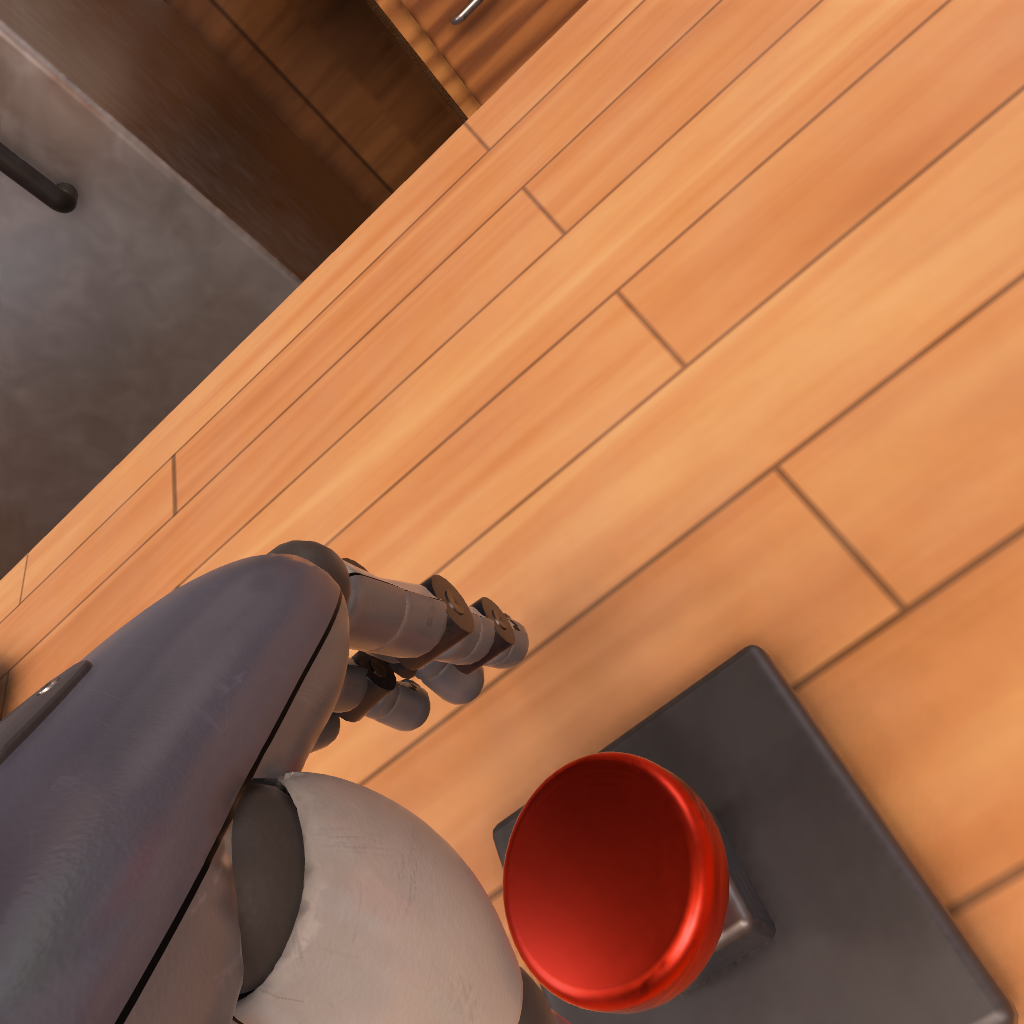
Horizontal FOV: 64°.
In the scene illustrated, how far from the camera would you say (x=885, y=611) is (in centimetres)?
24.2

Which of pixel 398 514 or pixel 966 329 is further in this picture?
pixel 398 514

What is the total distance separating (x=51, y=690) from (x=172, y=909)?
0.038m

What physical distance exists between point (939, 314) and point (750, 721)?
154 millimetres

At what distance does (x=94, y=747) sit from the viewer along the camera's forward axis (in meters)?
0.085

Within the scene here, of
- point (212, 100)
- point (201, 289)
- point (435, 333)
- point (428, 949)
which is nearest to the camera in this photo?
point (428, 949)

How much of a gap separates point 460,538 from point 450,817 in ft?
0.402

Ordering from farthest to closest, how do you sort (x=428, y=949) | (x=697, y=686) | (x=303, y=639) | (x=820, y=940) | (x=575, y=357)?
(x=575, y=357) → (x=697, y=686) → (x=820, y=940) → (x=303, y=639) → (x=428, y=949)

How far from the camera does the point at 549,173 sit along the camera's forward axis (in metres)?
0.477

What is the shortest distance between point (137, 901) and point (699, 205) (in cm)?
37.6

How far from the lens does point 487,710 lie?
12.40 inches

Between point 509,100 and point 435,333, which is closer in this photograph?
point 435,333

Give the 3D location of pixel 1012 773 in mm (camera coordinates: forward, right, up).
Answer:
(205, 125, -65)

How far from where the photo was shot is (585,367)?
376 millimetres

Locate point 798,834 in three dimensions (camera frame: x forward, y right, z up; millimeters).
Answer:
(216, 76, -85)

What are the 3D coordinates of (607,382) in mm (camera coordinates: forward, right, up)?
(362, 42, 57)

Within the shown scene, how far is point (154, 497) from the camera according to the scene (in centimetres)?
59.3

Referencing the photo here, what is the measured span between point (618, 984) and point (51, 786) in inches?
5.40

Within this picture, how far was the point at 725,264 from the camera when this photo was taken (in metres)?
0.353

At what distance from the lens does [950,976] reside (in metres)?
0.184

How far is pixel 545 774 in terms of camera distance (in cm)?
28.6

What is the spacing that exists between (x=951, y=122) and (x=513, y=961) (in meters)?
0.339
